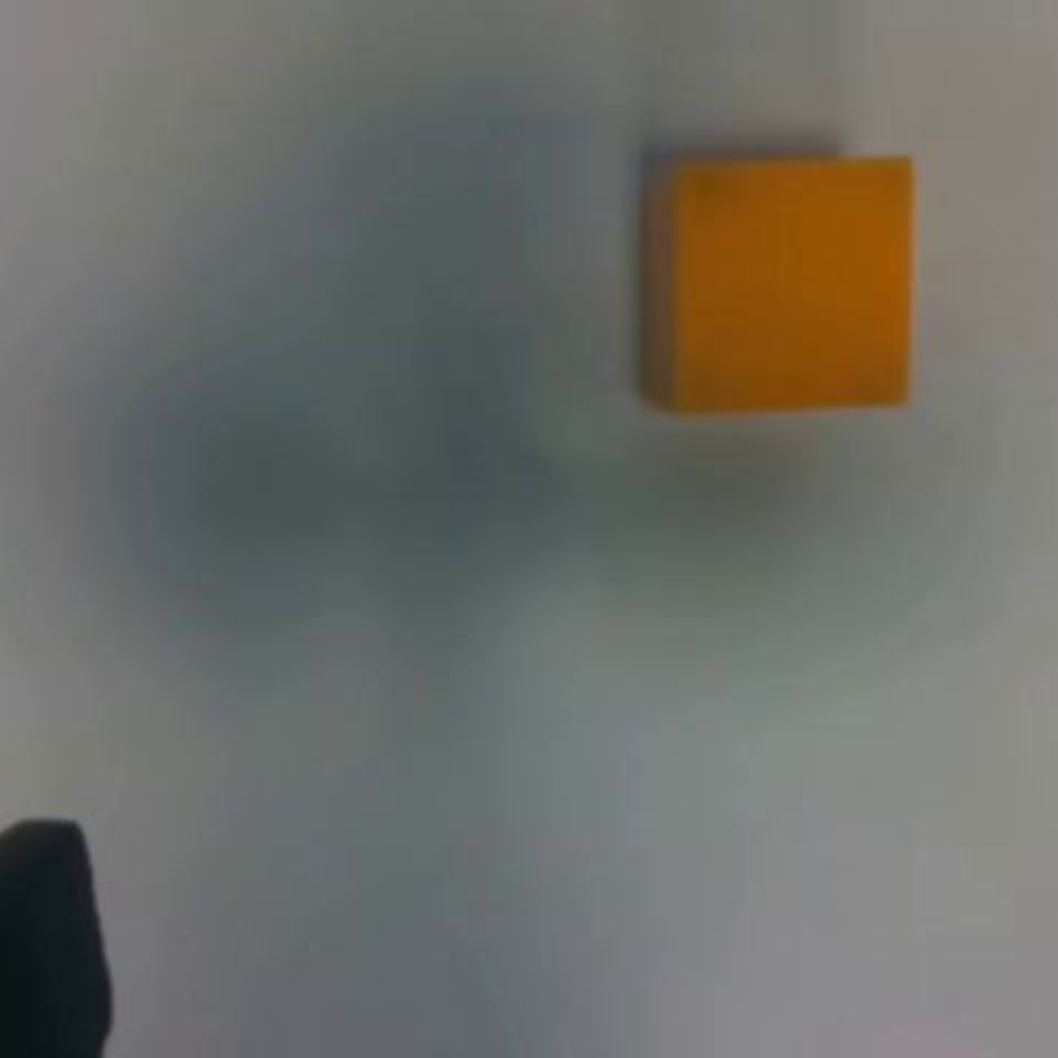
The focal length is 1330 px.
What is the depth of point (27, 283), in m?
0.246
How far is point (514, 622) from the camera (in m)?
0.264
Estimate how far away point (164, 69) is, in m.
0.243
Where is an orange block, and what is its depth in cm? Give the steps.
Pixel: (779, 270)
Opposite edges: (779, 162), (779, 408)
Span in pixels = 408 - 162 = 246 px
True span ≈ 4.1 cm
Distance = focal length × true span / span in pixels = 1330 × 4.1 / 246 = 22.2 cm
